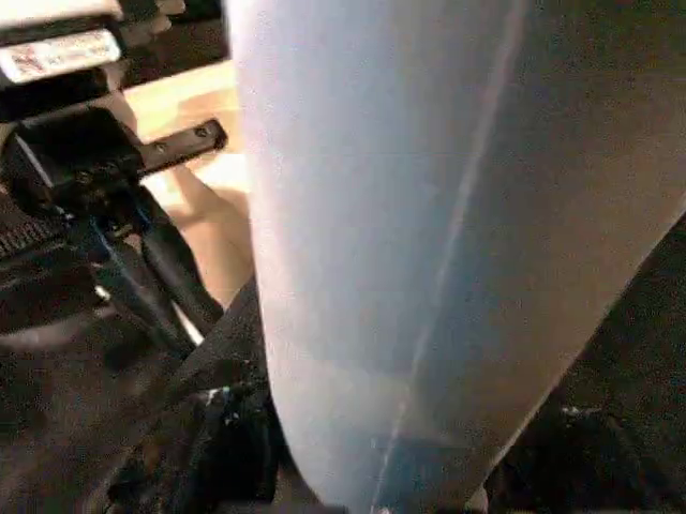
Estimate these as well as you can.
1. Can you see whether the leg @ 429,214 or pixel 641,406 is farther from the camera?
Pixel 641,406
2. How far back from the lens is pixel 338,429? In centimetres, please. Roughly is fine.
7 cm
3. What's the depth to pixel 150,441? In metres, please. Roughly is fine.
0.06 m
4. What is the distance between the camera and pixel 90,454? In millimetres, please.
149 mm
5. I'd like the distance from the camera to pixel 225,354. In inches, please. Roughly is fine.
3 in
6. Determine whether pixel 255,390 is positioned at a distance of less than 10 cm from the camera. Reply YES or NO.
YES
